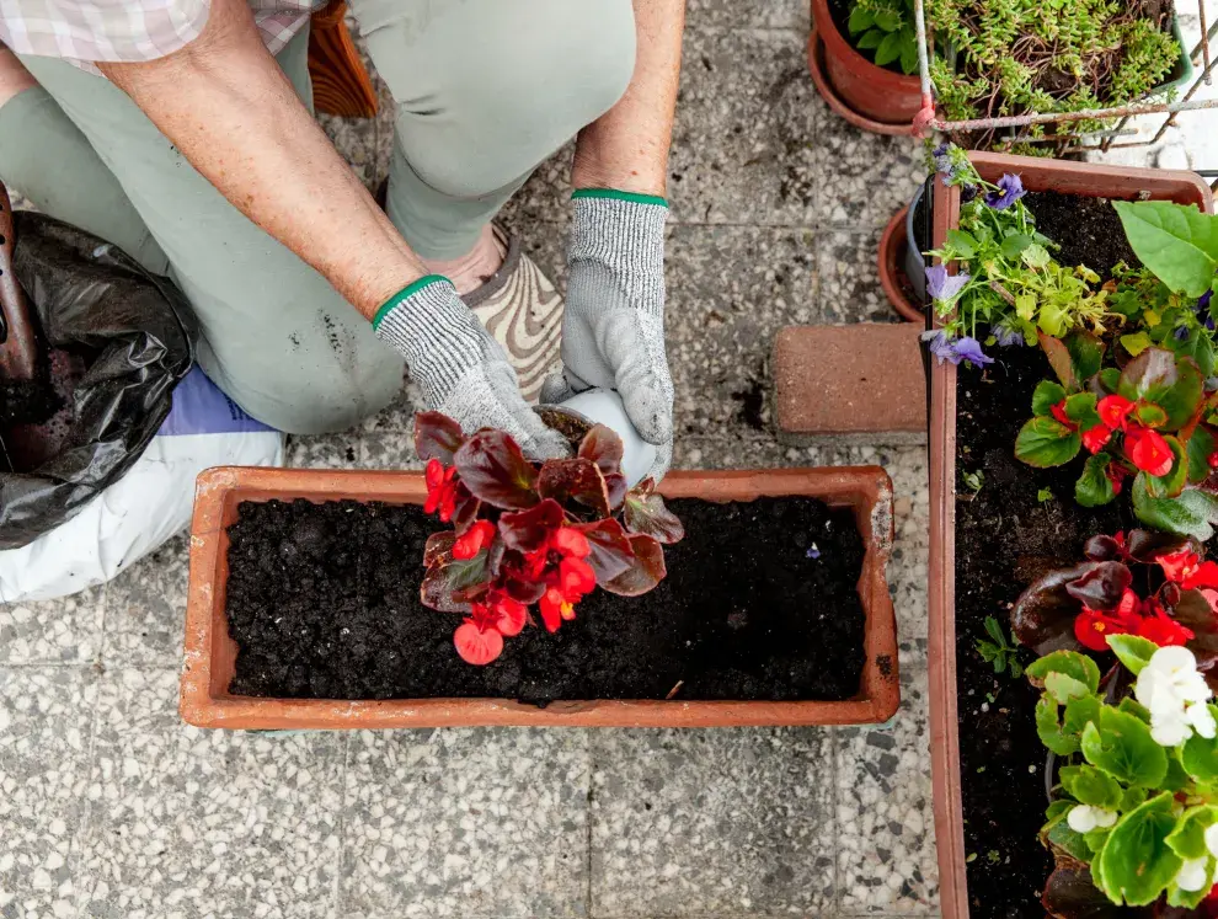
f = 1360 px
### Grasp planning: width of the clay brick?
~92 mm

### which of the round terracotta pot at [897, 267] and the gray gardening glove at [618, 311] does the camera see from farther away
the round terracotta pot

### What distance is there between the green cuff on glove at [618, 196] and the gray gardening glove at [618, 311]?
~76 mm

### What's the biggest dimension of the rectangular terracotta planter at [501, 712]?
~487 mm

